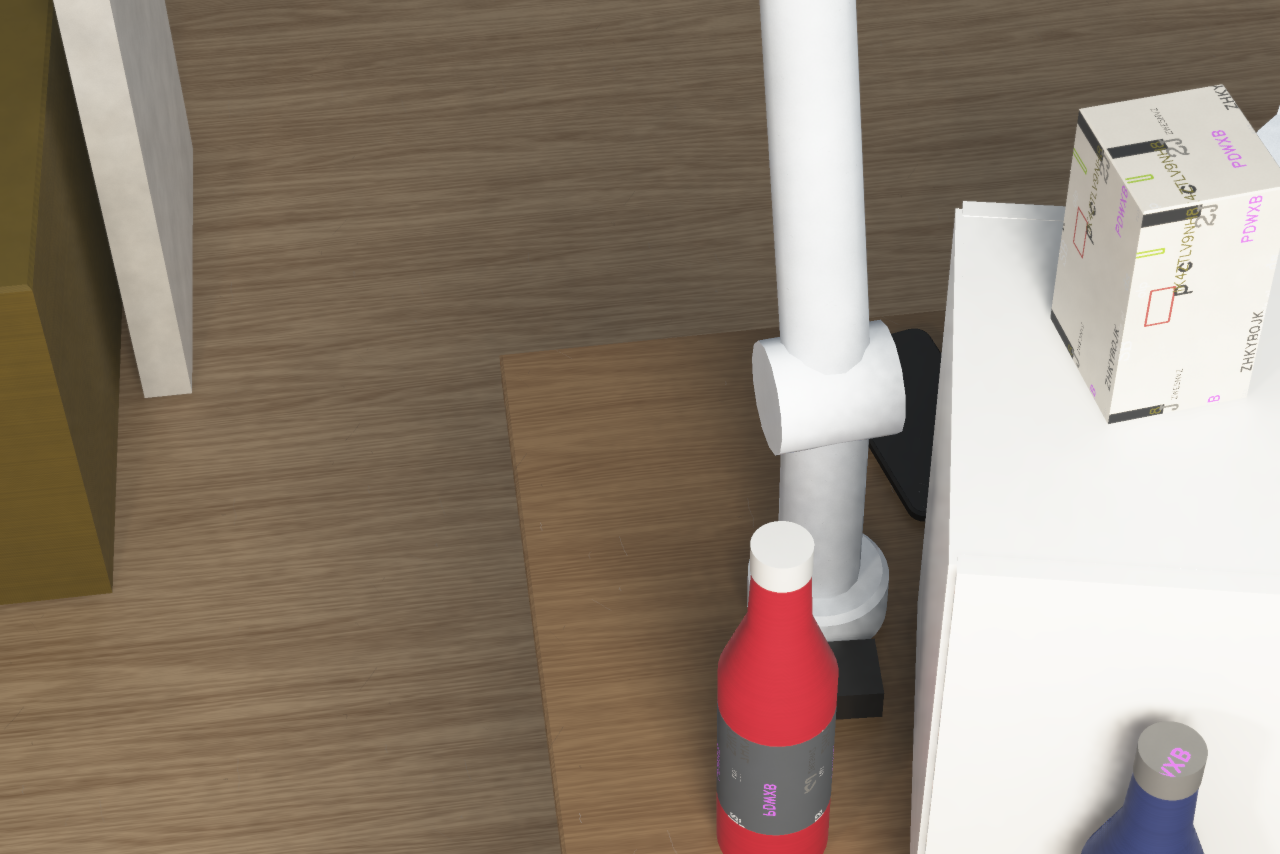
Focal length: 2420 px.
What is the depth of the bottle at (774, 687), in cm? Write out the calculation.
Physical size ≈ 5.9 cm
Opposite edges: (717, 687), (837, 688)
Apparent size = √((837 - 717)² + (688 - 687)²) = 120 px
Depth = focal length · physical size / apparent size = 2420 · 5.9 / 120 = 119.0 cm
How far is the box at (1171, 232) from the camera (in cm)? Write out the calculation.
Physical size ≈ 14.6 cm
Opposite edges: (1146, 416), (1191, 90)
Apparent size = √((1191 - 1146)² + (416 - 90)²) = 329 px
Depth = focal length · physical size / apparent size = 2420 · 14.6 / 329 = 107.4 cm
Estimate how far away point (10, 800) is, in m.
2.141
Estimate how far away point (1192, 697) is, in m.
1.071
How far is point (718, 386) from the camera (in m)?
1.541
